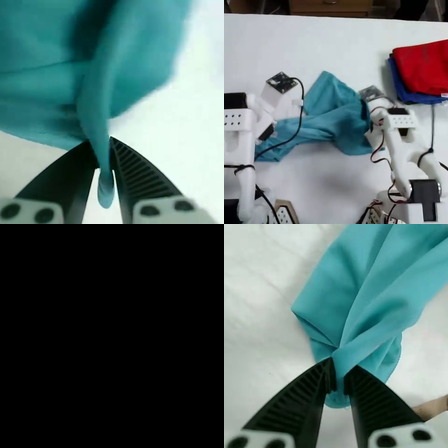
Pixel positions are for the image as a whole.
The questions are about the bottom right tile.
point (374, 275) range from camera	15.4 centimetres
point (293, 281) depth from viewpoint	18.5 centimetres
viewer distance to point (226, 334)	21.1 centimetres
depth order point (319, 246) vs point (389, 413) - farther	point (319, 246)
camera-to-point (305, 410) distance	9.2 centimetres
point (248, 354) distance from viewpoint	21.6 centimetres
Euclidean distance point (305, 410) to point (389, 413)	3.4 centimetres
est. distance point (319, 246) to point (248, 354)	11.9 centimetres
